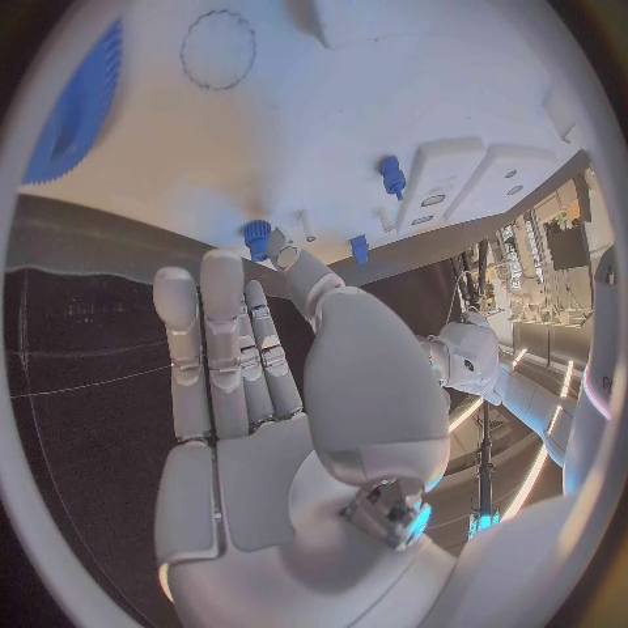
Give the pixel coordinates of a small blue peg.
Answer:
(257, 236)

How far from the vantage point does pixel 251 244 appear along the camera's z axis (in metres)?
0.121

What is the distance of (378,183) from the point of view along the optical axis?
111 mm

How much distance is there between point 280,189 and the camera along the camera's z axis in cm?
9.8

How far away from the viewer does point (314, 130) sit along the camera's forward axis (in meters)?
0.064

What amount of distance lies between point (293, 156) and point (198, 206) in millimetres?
61

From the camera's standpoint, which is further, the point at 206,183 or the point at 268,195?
the point at 268,195

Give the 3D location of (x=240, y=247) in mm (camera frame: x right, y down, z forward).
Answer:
(-62, -49, 152)

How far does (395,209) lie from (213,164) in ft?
0.517

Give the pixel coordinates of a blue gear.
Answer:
(79, 106)

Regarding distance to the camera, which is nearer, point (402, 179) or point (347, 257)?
point (402, 179)

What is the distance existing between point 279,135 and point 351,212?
96mm

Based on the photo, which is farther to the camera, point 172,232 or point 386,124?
point 172,232

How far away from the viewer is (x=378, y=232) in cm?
19.7

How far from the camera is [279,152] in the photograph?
72 millimetres

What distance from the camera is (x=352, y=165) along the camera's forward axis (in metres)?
0.090

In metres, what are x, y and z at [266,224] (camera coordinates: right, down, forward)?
(-0.030, -0.053, 0.122)

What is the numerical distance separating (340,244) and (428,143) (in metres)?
0.143

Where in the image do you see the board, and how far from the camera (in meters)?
[329,118], 0.059 meters

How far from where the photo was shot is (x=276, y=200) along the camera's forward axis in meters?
0.107
